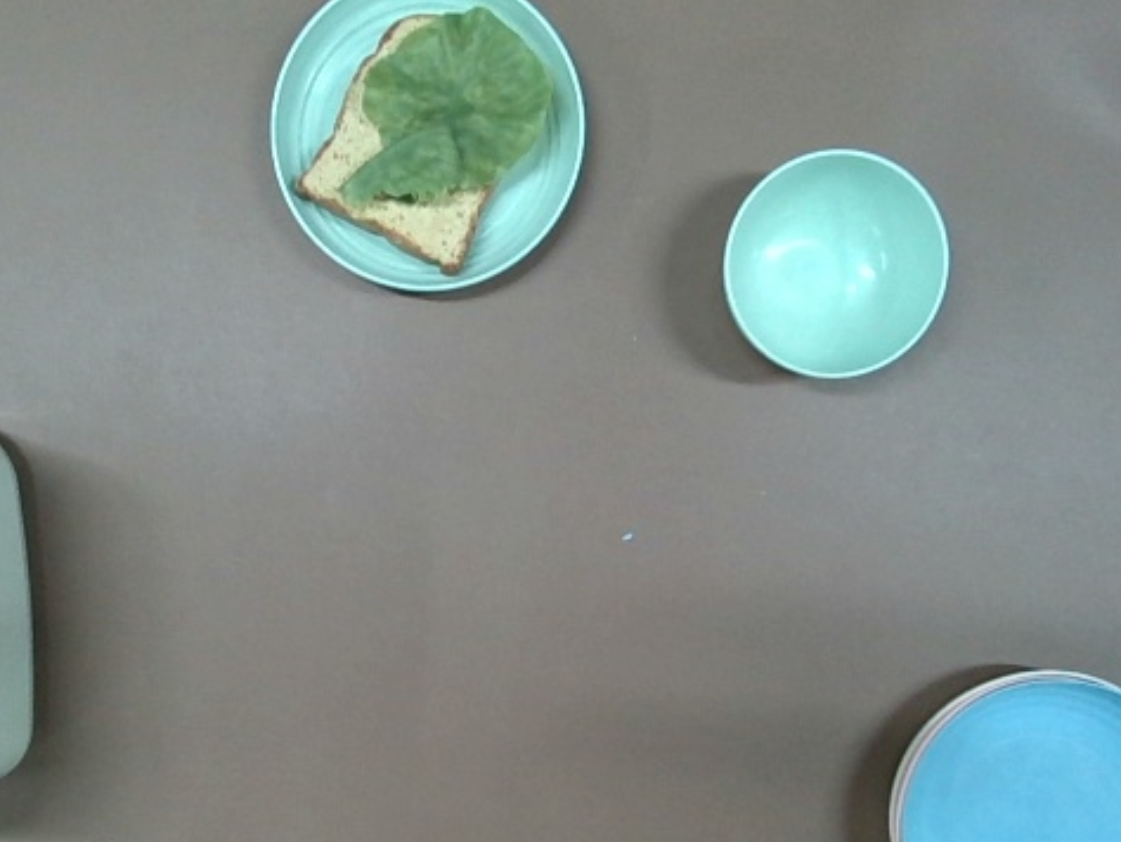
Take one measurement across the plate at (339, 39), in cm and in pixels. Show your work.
Actual size ≈ 20.0 cm
Edge pixels: (273, 135), (585, 135)
Size in the image = 585 - 273 = 312 px
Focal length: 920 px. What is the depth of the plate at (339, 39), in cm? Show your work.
Depth = focal length · actual size / size in the image = 920 · 20.0 / 312 = 59.0 cm
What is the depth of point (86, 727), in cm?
64.6
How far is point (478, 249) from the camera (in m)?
0.59
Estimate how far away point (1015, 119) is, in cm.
58.5
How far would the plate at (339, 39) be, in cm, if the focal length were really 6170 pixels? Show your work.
Depth = focal length · actual size / size in the image = 6170 · 20.0 / 312 = 395.5 cm
